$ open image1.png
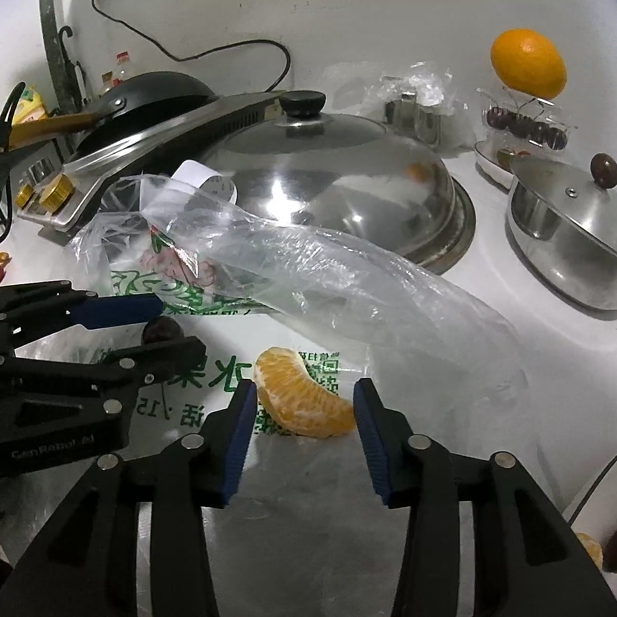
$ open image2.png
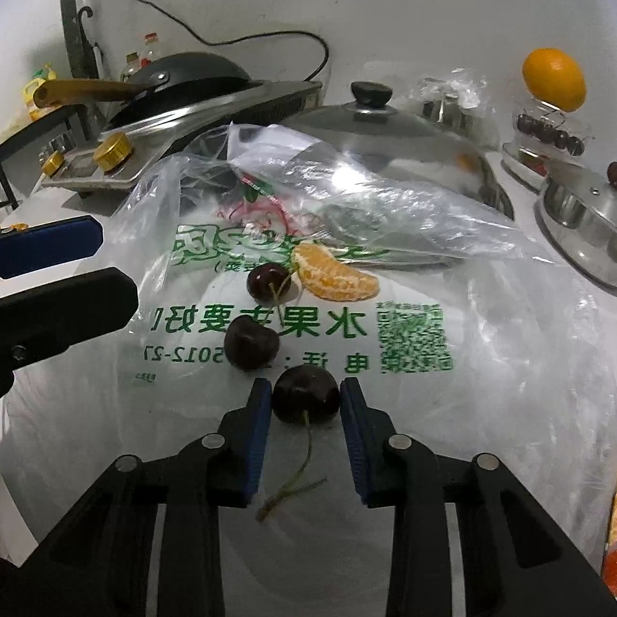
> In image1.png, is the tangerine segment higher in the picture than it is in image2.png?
no
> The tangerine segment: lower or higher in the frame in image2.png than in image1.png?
higher
